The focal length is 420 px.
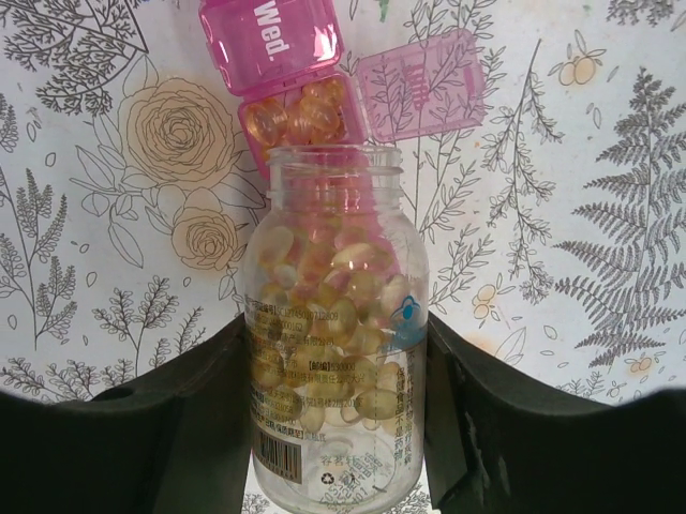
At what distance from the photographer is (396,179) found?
107mm

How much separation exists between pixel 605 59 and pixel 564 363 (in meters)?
0.155

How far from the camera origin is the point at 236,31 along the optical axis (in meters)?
0.125

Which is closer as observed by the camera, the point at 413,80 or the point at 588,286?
the point at 413,80

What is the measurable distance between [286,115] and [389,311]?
0.266 feet

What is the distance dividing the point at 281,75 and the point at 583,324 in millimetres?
200

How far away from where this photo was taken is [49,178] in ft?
0.497

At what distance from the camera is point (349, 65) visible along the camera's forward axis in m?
0.156

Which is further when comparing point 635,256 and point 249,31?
point 635,256

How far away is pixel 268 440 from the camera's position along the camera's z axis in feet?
0.342

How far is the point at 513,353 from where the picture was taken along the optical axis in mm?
225

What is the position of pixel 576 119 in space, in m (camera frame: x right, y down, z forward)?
(0.101, -0.062, 0.181)

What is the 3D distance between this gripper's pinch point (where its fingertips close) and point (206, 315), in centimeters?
6.8

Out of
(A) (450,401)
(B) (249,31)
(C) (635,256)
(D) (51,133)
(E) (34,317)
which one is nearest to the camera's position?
(A) (450,401)

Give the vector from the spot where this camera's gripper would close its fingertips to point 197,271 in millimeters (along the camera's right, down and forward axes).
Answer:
(-59, -15, 26)

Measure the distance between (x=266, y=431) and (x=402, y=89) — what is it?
0.107 metres

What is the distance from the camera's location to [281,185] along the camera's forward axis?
0.337 ft

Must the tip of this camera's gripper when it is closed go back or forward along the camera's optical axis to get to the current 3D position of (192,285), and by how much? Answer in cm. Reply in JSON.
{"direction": "forward", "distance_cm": 2.8}

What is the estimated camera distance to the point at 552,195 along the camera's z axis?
0.193 meters

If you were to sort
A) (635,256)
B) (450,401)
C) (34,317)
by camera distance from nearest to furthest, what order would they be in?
(450,401)
(34,317)
(635,256)

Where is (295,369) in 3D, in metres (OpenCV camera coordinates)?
(-0.011, 0.025, 0.098)

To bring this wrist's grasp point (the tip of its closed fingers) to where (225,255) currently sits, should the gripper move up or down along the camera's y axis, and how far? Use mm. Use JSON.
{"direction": "up", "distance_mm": 22}

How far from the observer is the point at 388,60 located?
0.427ft

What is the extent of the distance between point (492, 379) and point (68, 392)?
0.187 metres

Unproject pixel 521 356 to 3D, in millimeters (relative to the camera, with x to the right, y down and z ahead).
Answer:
(96, 51, 227)

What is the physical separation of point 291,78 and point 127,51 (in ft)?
0.192

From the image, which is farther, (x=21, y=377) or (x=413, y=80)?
(x=21, y=377)
